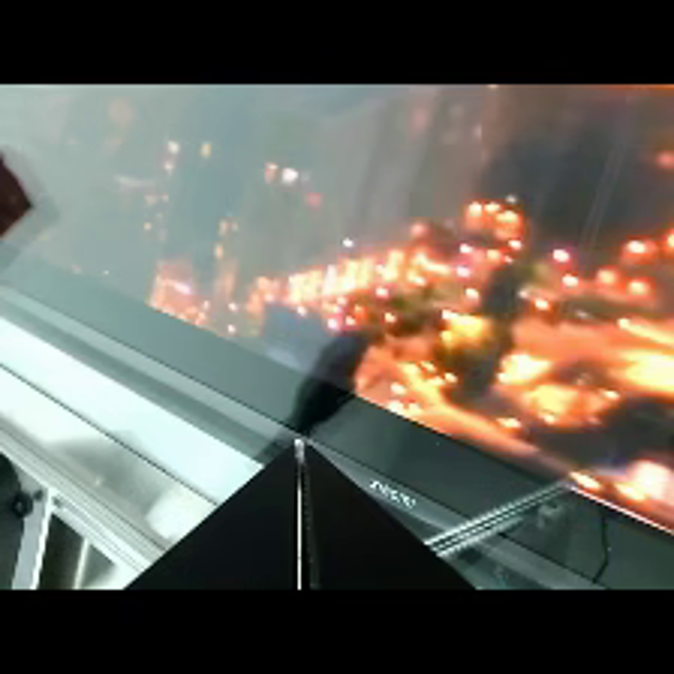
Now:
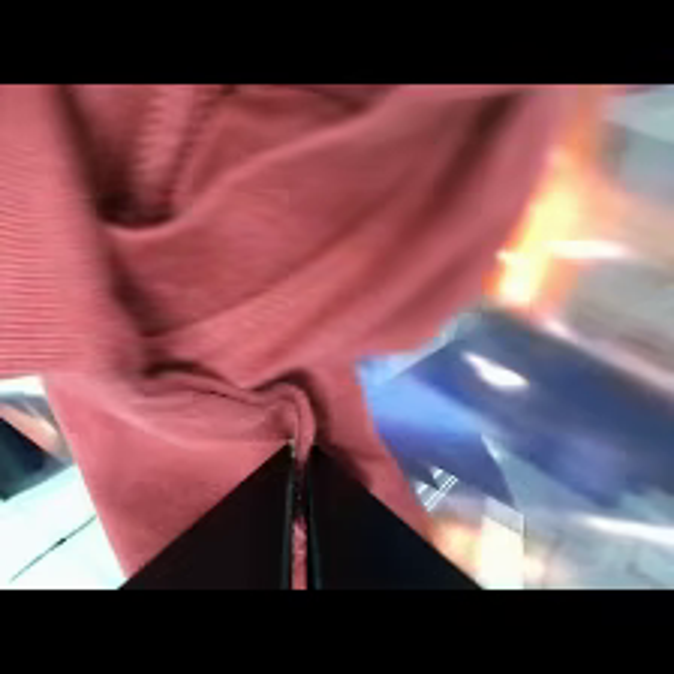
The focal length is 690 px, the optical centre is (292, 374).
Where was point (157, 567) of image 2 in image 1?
on the gripper
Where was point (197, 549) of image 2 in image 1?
on the gripper
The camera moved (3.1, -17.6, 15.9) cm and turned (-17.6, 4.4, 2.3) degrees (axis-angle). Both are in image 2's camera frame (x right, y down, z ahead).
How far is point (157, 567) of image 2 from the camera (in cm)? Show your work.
Match in image 1: it moves with the camera, so can't triangulate
Depth by eye ≈ 12.8 cm
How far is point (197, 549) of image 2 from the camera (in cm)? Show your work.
Match in image 1: it moves with the camera, so can't triangulate
Depth by eye ≈ 13.3 cm
